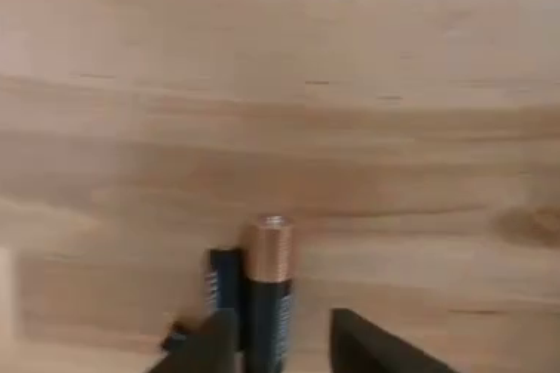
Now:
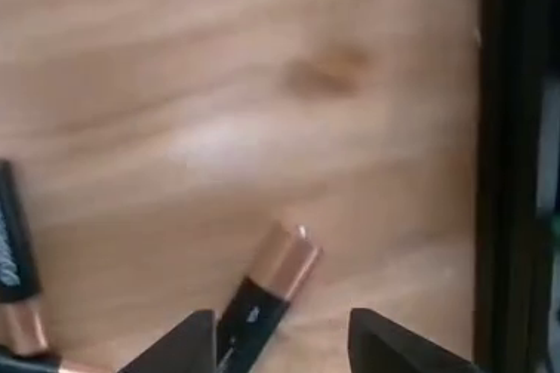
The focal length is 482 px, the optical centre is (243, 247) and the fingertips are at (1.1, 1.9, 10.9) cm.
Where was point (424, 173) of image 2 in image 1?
out of view
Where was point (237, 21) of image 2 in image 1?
[479, 168]
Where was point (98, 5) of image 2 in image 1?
[374, 135]
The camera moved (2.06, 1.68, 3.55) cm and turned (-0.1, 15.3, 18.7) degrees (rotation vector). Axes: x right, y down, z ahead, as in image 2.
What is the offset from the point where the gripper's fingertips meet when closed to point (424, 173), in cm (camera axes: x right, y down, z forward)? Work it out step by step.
In image 1: out of view, so can't triangulate
Depth by eye ≈ 14.3 cm
Right of the camera = (x − centre x) × depth / focal length = (424 − 243) × 14.3 / 482 = 5.4 cm
Down from the camera = (y − centre y) × depth / focal length = (173 − 247) × 14.3 / 482 = -2.2 cm
From the fingertips = (right, down, depth) − fingertips = (5.4, -2.2, 14.3) − (1.1, 1.9, 10.9) = (4.3, -4.1, 3.4) cm
Between the fingers? no
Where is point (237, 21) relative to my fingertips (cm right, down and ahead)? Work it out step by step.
In image 1: (479, 168)
Lens distortion: small
Without the rotation = (479, 168) rotated by (0.1, -15.3, -18.7) degrees = (303, 127)
Parallax in y = 127 − 21 = 106 px
Pixels from centre = 127 − 247 = -120 px
Depth = (focal length × move down − pixels from centre × move ahead) / parallax = (482 × 1.68 − (-120) × 3.55) / 106 = (809.76 − (-426)) / 106 = 1235.76 / 106 = 11.7 cm
Right of the camera = (x − centre x) × depth / focal length = (237 − 243) × 11.7 / 482 = -0.1 cm
Down from the camera = (y − centre y) × depth / focal length = (21 − 247) × 11.7 / 482 = -5.5 cm
From the fingertips = (right, down, depth) − fingertips = (-0.1, -5.5, 11.7) − (1.1, 1.9, 10.9) = (-1.2, -7.4, 0.8) cm
Between the fingers? no
